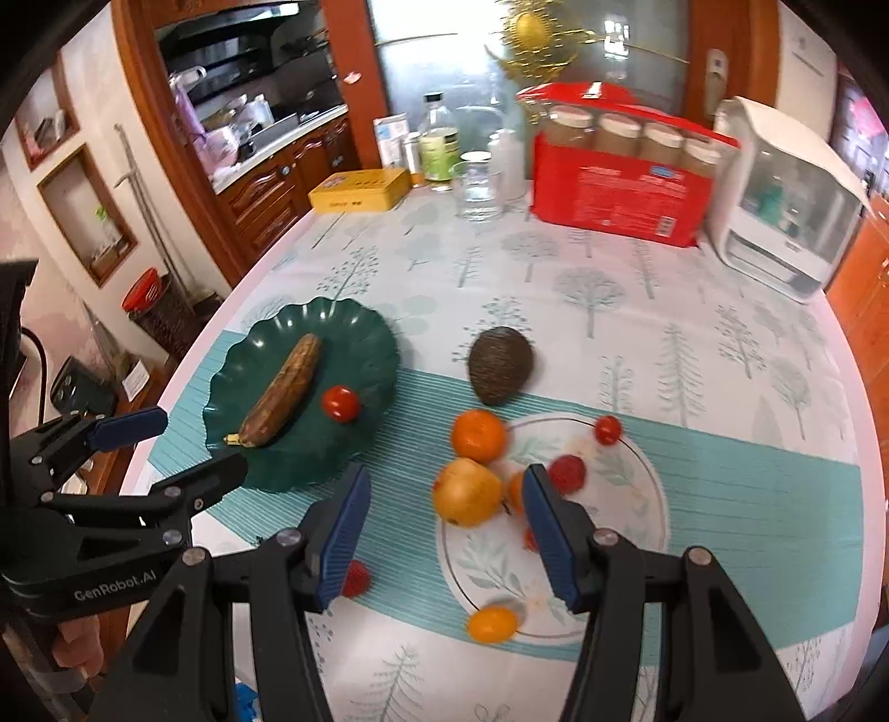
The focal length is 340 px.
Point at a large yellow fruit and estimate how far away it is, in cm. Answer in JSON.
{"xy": [467, 492], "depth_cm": 22.5}
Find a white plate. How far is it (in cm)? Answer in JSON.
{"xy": [486, 562], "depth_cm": 24.2}
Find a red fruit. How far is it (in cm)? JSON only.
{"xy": [569, 470], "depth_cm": 24.9}
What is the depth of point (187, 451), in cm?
32.5
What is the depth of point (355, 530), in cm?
9.3
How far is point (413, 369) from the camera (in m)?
0.353
